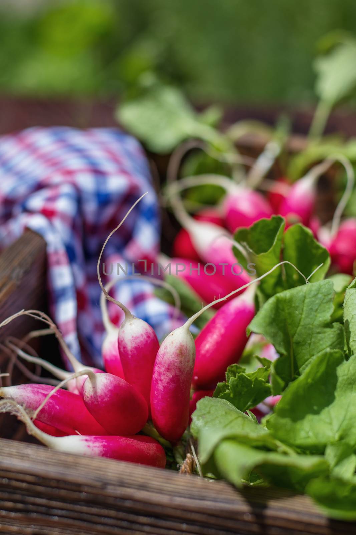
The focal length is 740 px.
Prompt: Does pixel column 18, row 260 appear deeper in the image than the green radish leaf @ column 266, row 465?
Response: yes

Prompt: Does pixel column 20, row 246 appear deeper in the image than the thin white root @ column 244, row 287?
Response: yes

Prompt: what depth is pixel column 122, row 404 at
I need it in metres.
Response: 0.375m

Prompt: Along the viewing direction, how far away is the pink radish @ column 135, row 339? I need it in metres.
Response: 0.393m

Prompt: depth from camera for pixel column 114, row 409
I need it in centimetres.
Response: 37.4cm

